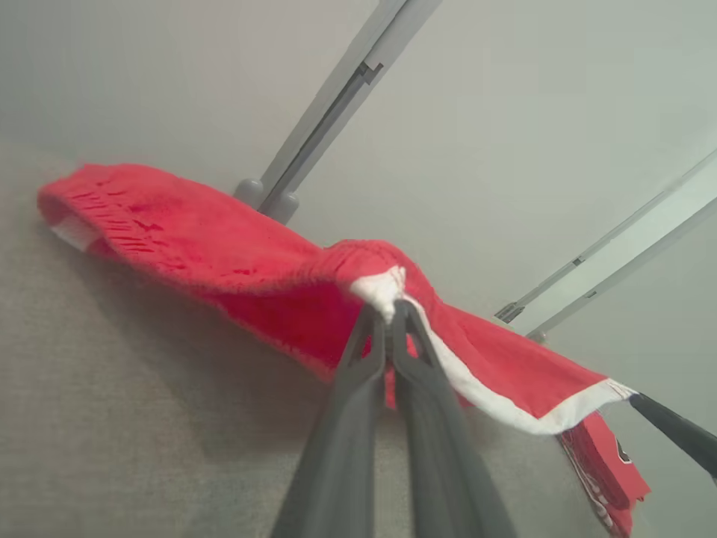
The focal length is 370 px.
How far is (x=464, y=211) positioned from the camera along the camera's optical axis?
85.5 cm

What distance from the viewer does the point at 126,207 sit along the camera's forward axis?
0.581ft

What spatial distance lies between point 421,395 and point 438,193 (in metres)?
0.762

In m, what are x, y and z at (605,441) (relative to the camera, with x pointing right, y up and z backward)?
(0.284, -0.200, -0.380)

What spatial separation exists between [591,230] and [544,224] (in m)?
0.210

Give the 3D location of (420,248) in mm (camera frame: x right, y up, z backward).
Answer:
(156, 51, -905)

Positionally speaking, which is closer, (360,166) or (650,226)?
(360,166)

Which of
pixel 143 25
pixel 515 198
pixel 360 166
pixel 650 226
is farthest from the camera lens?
pixel 650 226

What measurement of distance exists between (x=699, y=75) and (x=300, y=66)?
2.865 feet

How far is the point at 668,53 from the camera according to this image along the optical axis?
2.210ft

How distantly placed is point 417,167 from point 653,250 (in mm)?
825

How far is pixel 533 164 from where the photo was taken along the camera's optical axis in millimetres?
804

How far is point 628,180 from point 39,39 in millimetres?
1203

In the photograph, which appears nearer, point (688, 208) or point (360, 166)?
point (360, 166)

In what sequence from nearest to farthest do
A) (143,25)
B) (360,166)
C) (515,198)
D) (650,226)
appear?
(143,25) → (360,166) → (515,198) → (650,226)

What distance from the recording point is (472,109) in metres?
0.667

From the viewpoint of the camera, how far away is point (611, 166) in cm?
87.3

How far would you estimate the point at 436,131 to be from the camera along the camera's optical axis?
2.230ft

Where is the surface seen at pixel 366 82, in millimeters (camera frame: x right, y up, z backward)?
(13, 290, -579)

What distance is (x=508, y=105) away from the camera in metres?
0.681

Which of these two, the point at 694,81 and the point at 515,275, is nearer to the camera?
the point at 694,81

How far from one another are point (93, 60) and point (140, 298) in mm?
429

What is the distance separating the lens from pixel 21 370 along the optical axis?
13.3cm
